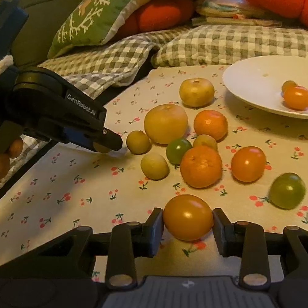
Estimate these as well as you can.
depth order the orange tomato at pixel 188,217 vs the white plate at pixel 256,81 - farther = The white plate
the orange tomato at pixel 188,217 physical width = 3 cm
